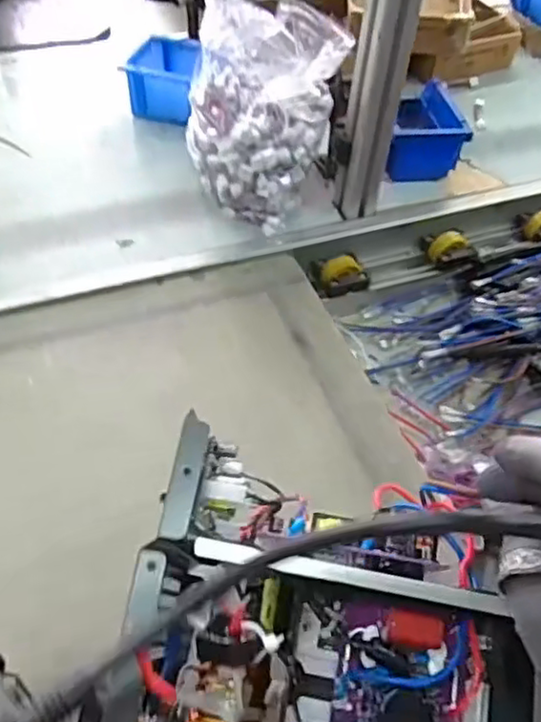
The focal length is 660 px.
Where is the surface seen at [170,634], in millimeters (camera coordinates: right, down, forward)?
(-52, 141, 343)

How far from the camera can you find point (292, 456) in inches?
22.67

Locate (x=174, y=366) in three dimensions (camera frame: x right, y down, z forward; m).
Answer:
(-0.092, 0.005, 0.629)

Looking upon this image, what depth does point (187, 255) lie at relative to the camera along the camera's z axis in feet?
2.35

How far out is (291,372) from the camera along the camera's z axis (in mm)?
635

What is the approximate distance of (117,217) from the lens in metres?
0.76

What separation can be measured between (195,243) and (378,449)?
314 millimetres

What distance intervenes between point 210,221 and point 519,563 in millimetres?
565

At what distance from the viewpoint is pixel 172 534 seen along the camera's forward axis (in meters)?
0.33

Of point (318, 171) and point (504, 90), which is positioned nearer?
point (318, 171)

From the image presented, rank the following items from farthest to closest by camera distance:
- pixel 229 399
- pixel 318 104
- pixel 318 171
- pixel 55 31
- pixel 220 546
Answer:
pixel 55 31 → pixel 318 171 → pixel 318 104 → pixel 229 399 → pixel 220 546

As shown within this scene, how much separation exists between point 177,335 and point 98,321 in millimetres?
81

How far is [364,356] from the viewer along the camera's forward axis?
0.73m

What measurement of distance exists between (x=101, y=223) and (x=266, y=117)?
22.2cm

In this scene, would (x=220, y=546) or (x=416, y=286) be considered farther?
(x=416, y=286)

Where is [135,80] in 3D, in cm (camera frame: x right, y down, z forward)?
(-17.4, -36.1, 84.0)

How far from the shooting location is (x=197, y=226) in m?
0.76

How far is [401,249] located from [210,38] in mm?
328

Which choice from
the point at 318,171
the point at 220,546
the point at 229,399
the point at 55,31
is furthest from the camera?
the point at 55,31

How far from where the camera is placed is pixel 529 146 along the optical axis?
1.14m

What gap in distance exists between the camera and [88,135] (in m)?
0.85

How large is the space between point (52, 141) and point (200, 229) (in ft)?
0.78
